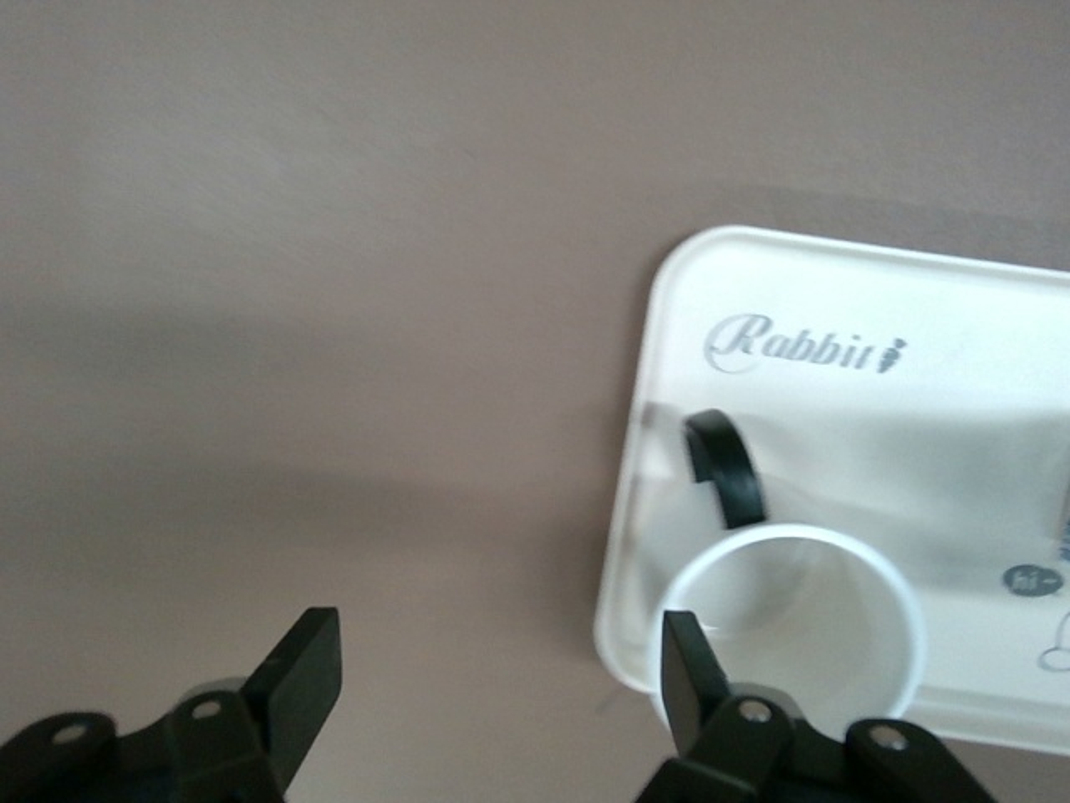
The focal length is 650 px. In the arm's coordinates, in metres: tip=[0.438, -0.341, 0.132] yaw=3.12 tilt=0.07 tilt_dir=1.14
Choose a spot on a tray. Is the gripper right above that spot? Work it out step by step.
Tray: pixel (893, 383)
Where the gripper would land: (528, 490)
Error right in the picture ~ 0.167 m
Error up in the picture ~ 0.049 m
Picture right, in the arm's axes = (cos(yaw), sin(yaw)) = (cos(3.12), sin(3.12)) = (-1.000, 0.022)
Picture up, in the arm's axes = (-sin(yaw), cos(yaw)) = (-0.022, -1.000)
Move = error right * picture right + error up * picture up = 0.167 * (-1.000, 0.022) + 0.049 * (-0.022, -1.000) = (-0.168, -0.045) m
New position = tip + move = (0.438, -0.341) + (-0.168, -0.045) = (0.270, -0.386) m
Distance to move = sqrt((-0.168)**2 + (-0.045)**2) = 0.174 m
Lined up (within 0.02 m)? 0.174 >= 0.02, so no
